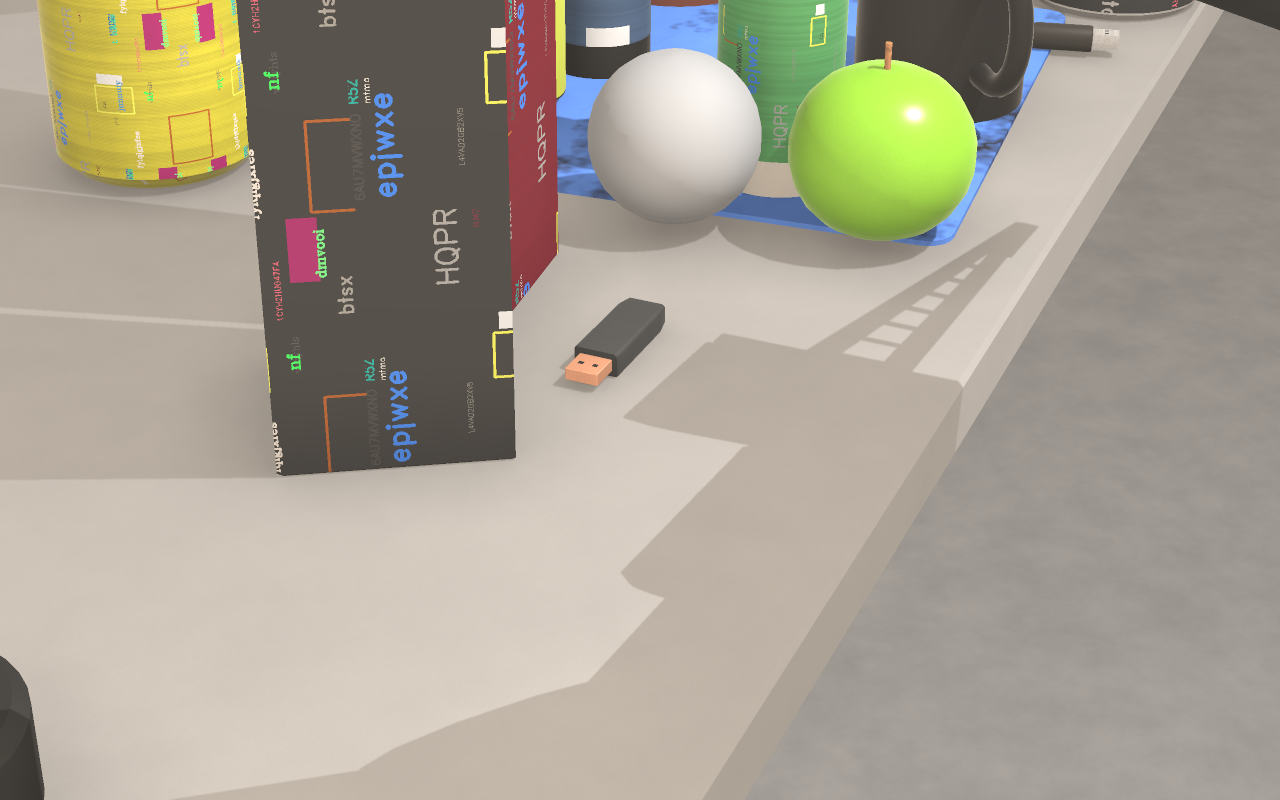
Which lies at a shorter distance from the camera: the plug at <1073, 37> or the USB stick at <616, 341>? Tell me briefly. The USB stick, by the look of it.
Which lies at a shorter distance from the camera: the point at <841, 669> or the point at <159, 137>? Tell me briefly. The point at <159, 137>, by the look of it.
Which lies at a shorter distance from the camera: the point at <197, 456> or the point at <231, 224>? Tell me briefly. The point at <197, 456>, by the look of it.
